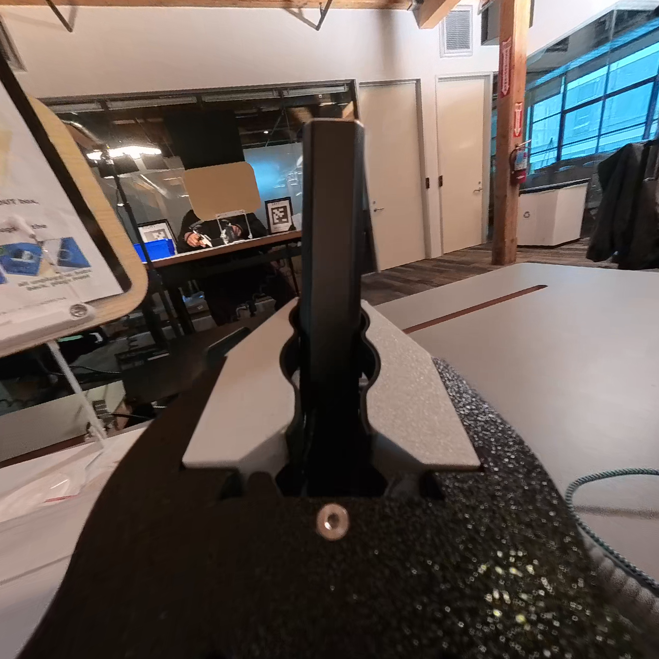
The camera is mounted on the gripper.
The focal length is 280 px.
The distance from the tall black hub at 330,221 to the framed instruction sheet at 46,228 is 0.305 meters.
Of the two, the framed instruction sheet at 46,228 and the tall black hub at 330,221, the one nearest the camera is the tall black hub.
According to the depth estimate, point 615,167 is 1.477 meters from the camera.
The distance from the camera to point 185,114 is 1.146 meters.
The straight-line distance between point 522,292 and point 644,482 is 0.433 meters.
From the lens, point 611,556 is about 0.154 meters away.
